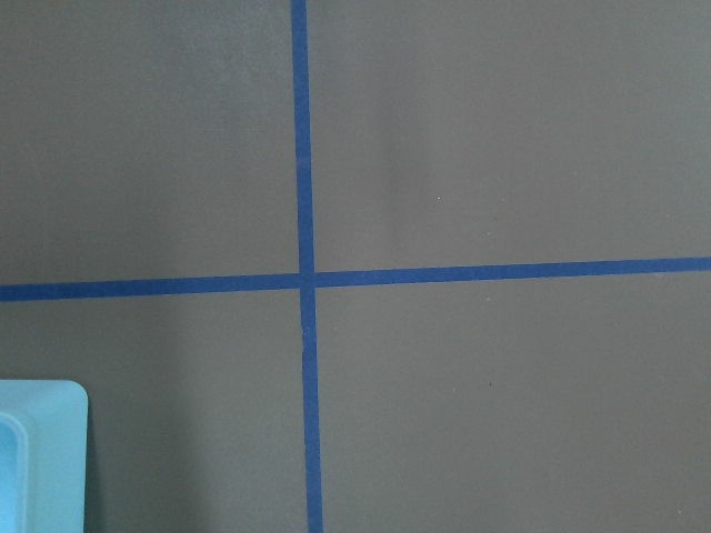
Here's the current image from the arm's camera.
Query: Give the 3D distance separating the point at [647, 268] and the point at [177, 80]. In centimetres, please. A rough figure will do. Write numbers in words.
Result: Thirty-six centimetres.
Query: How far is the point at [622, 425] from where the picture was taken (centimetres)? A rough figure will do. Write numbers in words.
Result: Thirty-eight centimetres.
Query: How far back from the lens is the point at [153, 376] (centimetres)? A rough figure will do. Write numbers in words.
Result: Thirty-three centimetres.
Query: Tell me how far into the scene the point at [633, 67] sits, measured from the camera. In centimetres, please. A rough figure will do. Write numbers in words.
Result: Thirty-eight centimetres.
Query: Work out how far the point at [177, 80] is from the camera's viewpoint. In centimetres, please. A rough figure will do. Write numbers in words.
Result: Thirty-three centimetres.
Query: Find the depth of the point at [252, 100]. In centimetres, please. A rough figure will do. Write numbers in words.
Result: Thirty-four centimetres.
